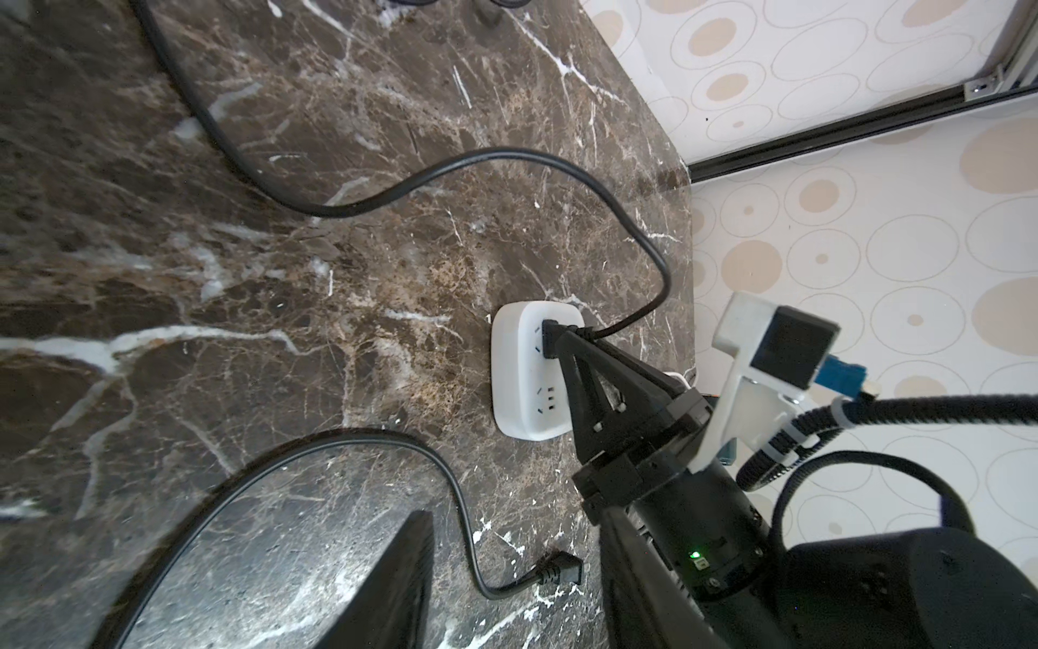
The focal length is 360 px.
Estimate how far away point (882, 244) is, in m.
0.62
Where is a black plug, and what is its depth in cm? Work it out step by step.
Location: (564, 566)
Edges: (540, 567), (582, 568)
Apparent size = √((582 - 540)² + (568 - 567)²) = 42 px
Real size ≈ 3.6 cm
Depth = focal length × real size / apparent size = 360 × 3.6 / 42 = 30.9 cm
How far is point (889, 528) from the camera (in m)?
0.59
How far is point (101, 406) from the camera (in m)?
0.12
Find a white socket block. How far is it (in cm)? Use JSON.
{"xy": [527, 386], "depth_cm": 25.3}
